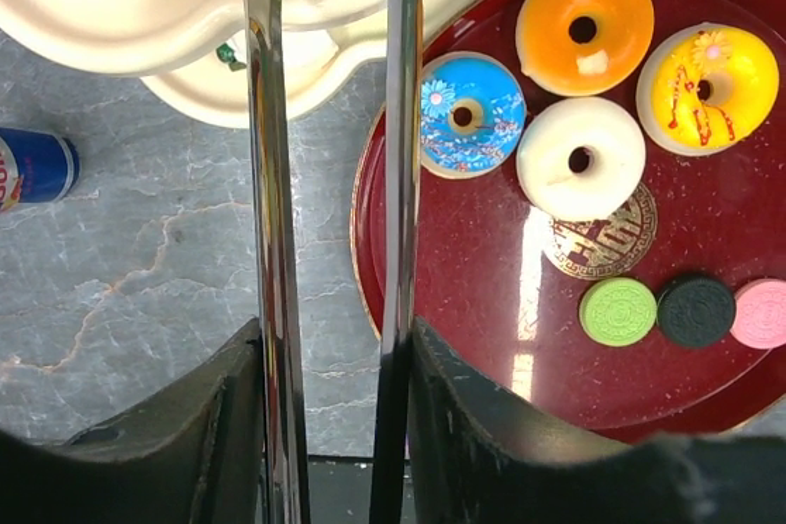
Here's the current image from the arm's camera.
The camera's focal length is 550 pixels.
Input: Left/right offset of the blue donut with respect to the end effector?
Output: 69 mm right
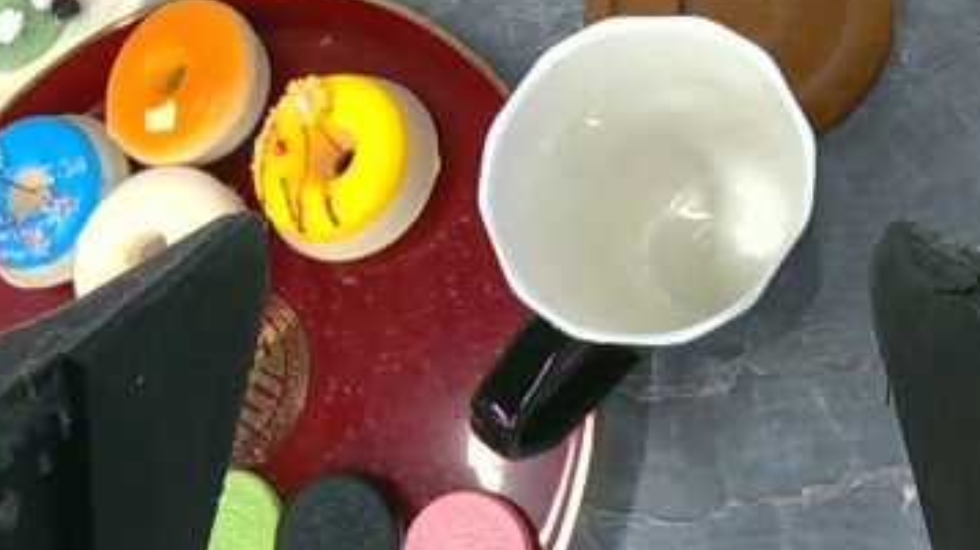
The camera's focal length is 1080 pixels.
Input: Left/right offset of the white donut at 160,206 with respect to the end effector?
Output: 150 mm left
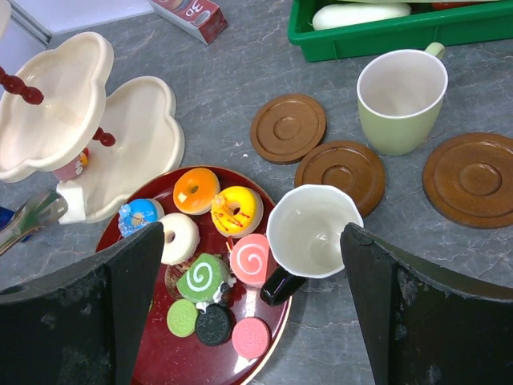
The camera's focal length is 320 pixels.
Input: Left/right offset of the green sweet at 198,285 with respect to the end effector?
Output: 64 mm left
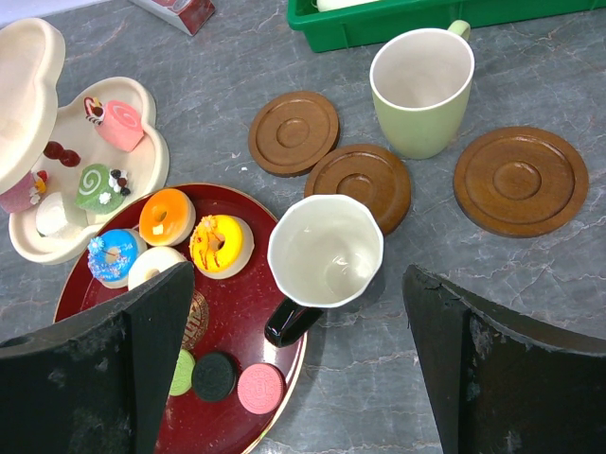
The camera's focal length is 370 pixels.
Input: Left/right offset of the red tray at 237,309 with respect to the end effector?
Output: 63 mm left
